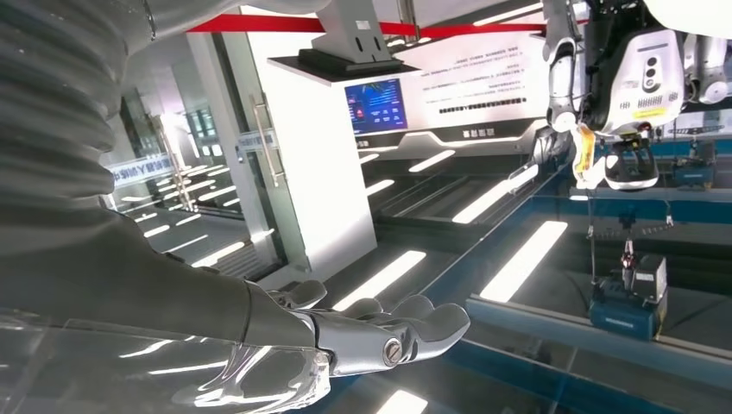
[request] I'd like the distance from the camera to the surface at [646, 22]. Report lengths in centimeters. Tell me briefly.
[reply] In this image, the depth of the surface at [646, 22] is roughly 149.5 cm.
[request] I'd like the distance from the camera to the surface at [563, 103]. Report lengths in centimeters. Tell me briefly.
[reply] In this image, the depth of the surface at [563, 103] is roughly 163.0 cm.
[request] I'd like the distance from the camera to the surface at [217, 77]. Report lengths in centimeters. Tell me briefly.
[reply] In this image, the depth of the surface at [217, 77] is roughly 357.0 cm.
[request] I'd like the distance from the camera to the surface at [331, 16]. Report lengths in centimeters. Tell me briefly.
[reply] In this image, the depth of the surface at [331, 16] is roughly 124.2 cm.
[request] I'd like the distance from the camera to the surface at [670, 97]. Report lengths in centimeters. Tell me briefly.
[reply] In this image, the depth of the surface at [670, 97] is roughly 148.7 cm.
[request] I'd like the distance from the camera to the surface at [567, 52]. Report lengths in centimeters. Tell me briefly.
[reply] In this image, the depth of the surface at [567, 52] is roughly 155.3 cm.
